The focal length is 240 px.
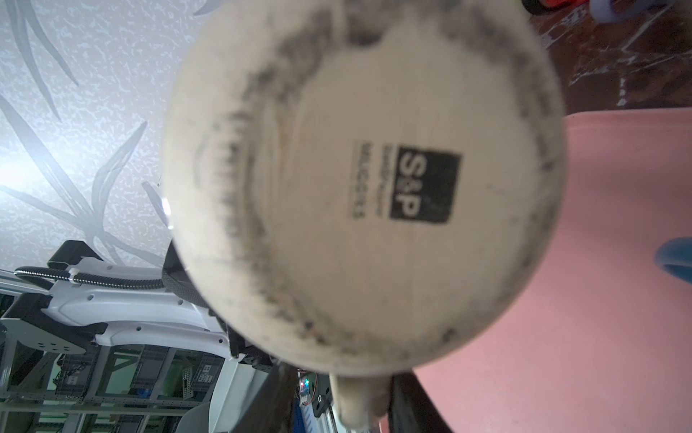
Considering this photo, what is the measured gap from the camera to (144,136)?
556 millimetres

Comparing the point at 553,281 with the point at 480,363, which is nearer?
the point at 553,281

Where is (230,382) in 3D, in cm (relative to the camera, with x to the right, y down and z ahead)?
(-30.6, 44.3, 70.3)

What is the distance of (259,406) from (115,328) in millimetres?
384

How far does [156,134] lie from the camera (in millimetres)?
561

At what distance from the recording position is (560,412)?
179 millimetres

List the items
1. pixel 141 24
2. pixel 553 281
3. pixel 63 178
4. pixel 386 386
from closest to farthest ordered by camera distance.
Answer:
pixel 386 386 → pixel 553 281 → pixel 141 24 → pixel 63 178

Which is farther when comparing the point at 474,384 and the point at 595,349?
the point at 474,384

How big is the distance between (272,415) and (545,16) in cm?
47.0

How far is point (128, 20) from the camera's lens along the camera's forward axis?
0.483m

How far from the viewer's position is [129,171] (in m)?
0.571

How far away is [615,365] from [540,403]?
0.057m

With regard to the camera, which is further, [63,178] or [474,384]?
[63,178]

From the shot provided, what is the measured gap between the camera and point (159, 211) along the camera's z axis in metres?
0.619

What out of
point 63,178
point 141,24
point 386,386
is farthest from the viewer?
point 63,178

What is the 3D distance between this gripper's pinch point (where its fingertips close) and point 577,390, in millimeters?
203

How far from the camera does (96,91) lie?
0.506 metres

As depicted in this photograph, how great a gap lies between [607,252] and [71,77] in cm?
84.6

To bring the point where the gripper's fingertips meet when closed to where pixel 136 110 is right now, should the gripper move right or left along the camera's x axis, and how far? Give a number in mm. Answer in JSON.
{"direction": "left", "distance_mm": 439}

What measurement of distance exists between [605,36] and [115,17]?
0.763m

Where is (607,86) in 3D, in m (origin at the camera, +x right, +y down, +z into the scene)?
(0.251, -0.114, 0.226)

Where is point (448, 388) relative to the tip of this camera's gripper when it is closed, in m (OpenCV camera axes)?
(0.116, 0.114, 0.157)

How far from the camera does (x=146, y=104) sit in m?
0.537

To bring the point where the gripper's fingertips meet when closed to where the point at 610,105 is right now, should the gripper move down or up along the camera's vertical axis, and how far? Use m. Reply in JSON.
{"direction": "up", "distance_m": 0.145}

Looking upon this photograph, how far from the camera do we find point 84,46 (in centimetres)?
47.7

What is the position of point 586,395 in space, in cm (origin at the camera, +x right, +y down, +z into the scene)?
(17.5, 11.6, 17.1)

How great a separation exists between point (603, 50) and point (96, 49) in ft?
2.604
